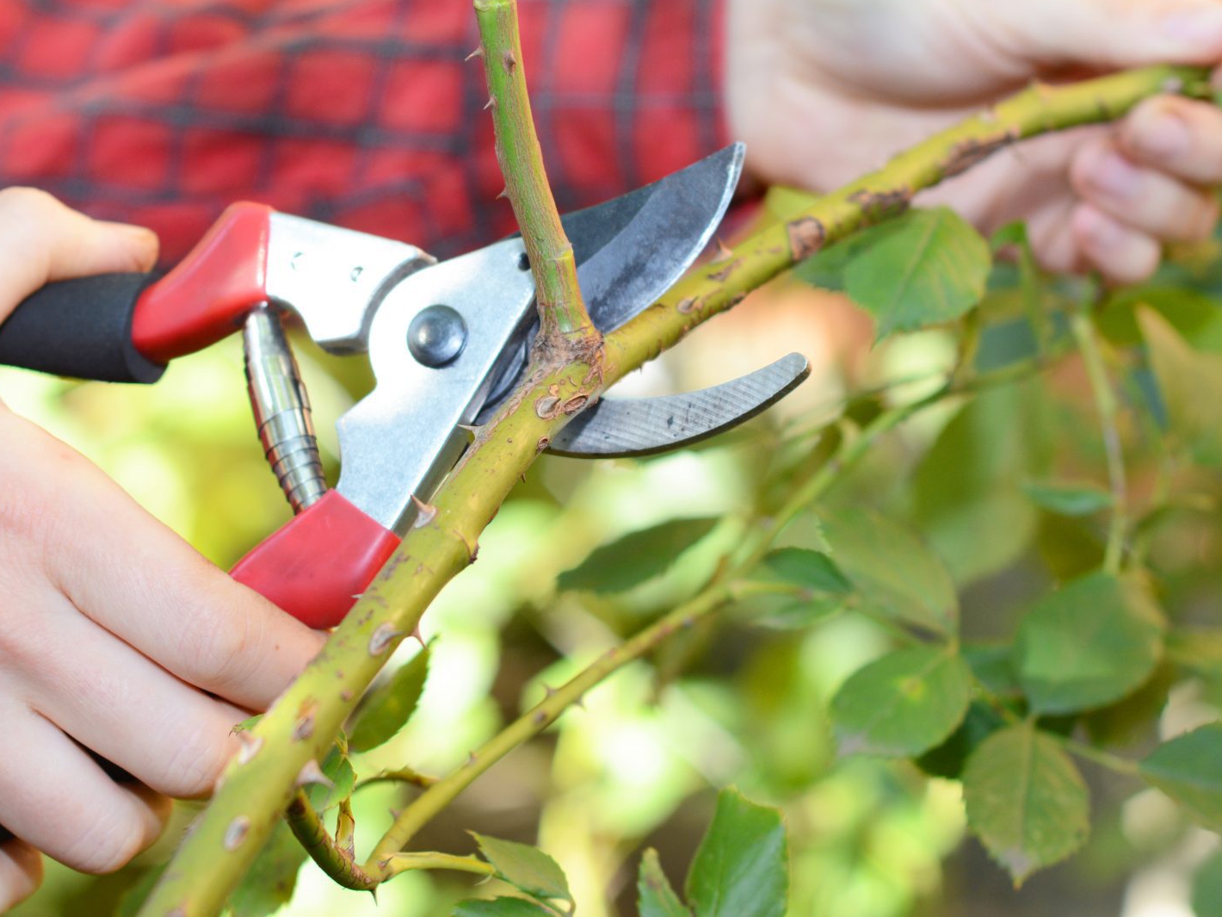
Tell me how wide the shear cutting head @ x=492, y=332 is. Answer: 42 millimeters.
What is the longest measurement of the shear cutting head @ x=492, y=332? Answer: 86 millimeters.
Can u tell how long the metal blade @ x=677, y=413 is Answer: 48 millimeters.
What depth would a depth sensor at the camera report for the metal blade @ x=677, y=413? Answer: 303 millimeters.
